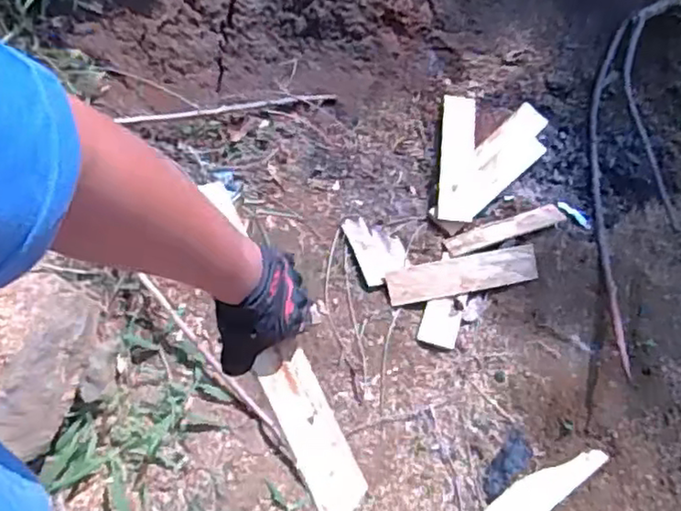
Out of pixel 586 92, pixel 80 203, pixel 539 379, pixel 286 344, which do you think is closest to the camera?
pixel 80 203

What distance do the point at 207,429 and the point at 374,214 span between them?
699 mm

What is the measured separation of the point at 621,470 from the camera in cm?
145.6

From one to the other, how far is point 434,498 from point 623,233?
34.60 inches

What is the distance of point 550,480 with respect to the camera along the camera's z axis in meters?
1.462

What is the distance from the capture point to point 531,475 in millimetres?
1467

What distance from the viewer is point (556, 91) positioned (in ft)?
6.497

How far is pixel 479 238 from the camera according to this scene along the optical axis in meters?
1.726

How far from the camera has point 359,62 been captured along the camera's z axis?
73.57 inches

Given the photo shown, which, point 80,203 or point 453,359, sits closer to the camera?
point 80,203

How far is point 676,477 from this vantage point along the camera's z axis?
143.5 centimetres

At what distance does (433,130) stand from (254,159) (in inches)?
21.09

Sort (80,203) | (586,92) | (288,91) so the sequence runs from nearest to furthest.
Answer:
1. (80,203)
2. (288,91)
3. (586,92)

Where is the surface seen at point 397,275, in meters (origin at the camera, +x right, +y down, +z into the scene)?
(0.145, 0.050, 1.667)

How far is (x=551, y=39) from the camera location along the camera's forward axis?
202.4 cm

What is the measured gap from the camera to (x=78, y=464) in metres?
1.269

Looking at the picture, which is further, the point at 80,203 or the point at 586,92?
the point at 586,92

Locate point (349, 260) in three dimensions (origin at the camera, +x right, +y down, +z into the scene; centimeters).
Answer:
(2.3, 1.3, 167.9)

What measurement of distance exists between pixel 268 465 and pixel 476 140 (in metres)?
1.062

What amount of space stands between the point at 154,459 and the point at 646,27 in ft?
6.428

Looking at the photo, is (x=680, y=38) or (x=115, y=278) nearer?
(x=115, y=278)

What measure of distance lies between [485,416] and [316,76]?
0.997m

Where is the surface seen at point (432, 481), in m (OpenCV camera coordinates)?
(0.203, 0.498, 1.458)
